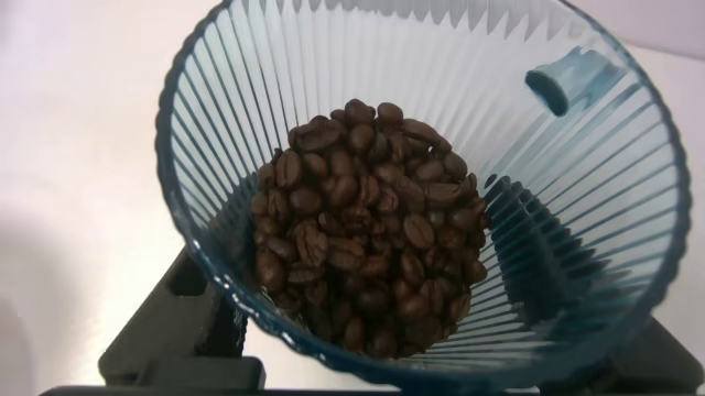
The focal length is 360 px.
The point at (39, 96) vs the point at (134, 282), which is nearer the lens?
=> The point at (134, 282).
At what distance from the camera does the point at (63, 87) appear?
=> About 228 mm.
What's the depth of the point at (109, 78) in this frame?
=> About 235 mm.
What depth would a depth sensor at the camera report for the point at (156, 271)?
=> About 181 mm.
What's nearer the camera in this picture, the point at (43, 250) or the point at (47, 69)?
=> The point at (43, 250).
